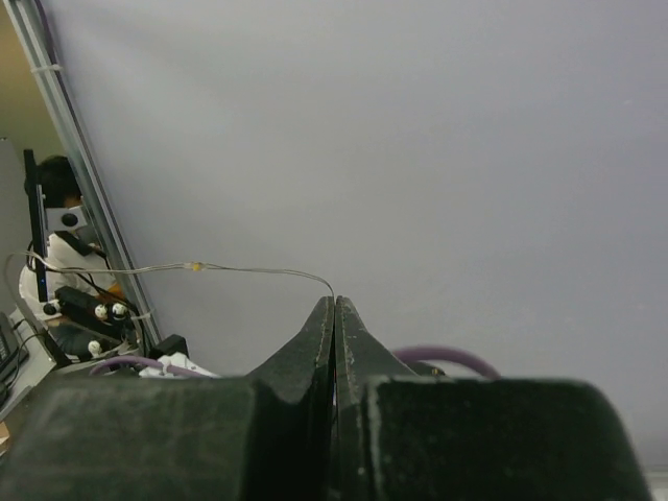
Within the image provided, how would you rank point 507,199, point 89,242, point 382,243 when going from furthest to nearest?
point 89,242 > point 382,243 > point 507,199

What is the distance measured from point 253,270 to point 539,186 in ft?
1.544

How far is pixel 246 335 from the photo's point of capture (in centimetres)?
75.3

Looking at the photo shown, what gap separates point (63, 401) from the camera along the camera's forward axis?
32 mm

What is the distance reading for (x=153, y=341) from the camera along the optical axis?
76.9 centimetres

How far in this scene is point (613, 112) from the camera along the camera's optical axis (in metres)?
0.542

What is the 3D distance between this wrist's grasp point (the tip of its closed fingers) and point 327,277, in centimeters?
54.0

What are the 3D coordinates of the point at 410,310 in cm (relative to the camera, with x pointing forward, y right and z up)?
(68.2, 12.1, -9.3)

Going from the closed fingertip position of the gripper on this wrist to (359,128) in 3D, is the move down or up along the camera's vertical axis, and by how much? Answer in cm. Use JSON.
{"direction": "up", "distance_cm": 20.5}

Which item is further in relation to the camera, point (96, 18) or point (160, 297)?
point (160, 297)

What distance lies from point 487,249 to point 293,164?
32.8cm

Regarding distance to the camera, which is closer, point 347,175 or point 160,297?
point 347,175

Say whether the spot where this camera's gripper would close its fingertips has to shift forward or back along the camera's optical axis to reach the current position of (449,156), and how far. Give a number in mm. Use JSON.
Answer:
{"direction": "forward", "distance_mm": 444}

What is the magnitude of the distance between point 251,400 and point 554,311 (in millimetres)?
707

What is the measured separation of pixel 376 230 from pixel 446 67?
252 mm

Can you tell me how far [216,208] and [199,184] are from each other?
0.154 ft

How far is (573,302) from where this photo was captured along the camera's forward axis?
63.2cm

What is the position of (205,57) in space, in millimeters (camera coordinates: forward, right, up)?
(605, -199, 294)

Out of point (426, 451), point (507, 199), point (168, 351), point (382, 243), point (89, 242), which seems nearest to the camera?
point (426, 451)

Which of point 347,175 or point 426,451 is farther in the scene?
point 347,175

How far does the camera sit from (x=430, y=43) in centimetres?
55.1

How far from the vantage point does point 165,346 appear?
442 mm

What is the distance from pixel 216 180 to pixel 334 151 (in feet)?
0.659

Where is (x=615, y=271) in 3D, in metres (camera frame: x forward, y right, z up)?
(0.608, 0.416, -0.025)

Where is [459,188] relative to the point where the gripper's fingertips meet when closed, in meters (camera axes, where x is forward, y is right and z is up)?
(0.457, 0.182, 0.118)

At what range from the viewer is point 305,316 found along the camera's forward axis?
2.359 ft

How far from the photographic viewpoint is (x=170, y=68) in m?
0.618
